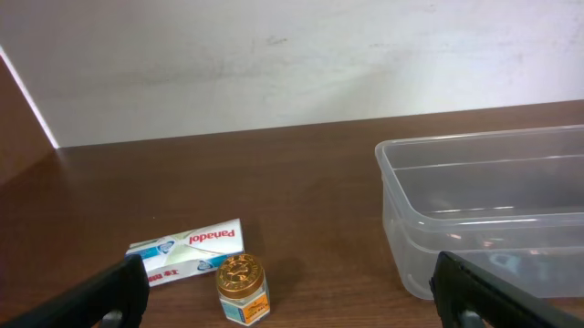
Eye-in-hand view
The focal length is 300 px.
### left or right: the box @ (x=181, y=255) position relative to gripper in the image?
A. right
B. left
B.

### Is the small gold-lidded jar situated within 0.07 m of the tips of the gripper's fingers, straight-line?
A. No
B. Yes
A.

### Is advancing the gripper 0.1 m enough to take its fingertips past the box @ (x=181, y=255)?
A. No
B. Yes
A.

